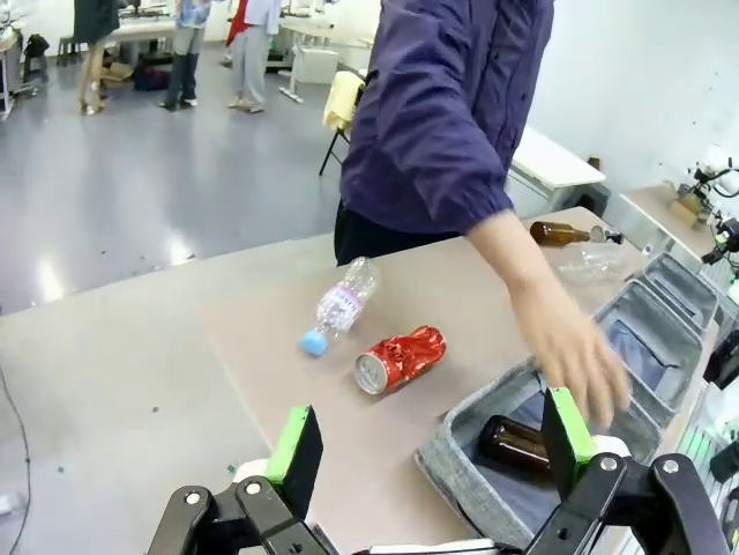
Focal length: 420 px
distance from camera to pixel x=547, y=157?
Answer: Pixel x=547, y=157 has a depth from the camera of 161 cm.
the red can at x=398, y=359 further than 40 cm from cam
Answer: Yes.
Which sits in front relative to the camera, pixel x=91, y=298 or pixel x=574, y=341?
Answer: Looking at pixel x=91, y=298 and pixel x=574, y=341, what sits nearer the lens is pixel x=574, y=341.
